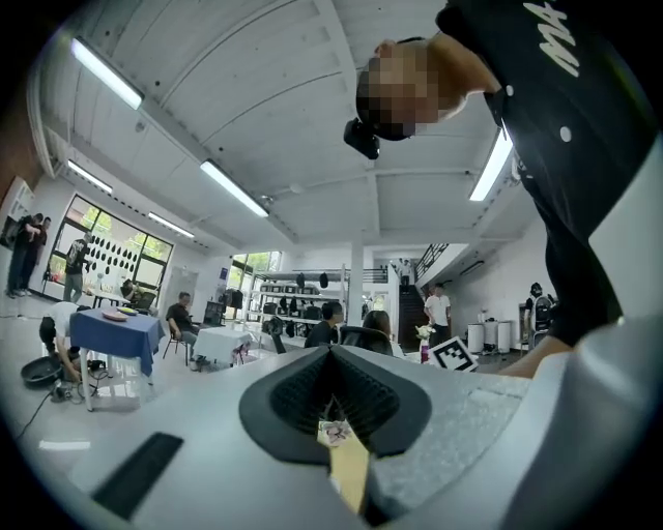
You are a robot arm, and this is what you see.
- Along the viewing direction, how far away is the spot at (286, 199)?
- The camera is 8.2 ft from the spot at (286, 199).
- Along the viewing direction, how far away is the spot at (456, 166)?
- The camera is 4.7 ft from the spot at (456, 166).
- Along the viewing direction, how far away is the spot at (313, 233)?
- The camera is 11.8 ft from the spot at (313, 233).
- Along the viewing direction, how far away is the spot at (451, 162)?
- The camera is 4.6 ft from the spot at (451, 162).
